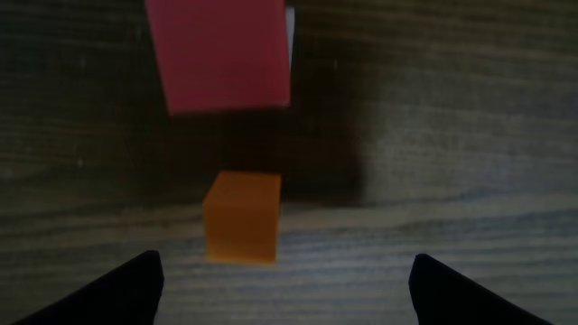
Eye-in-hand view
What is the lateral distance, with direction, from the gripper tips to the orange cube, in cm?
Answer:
1.5 left
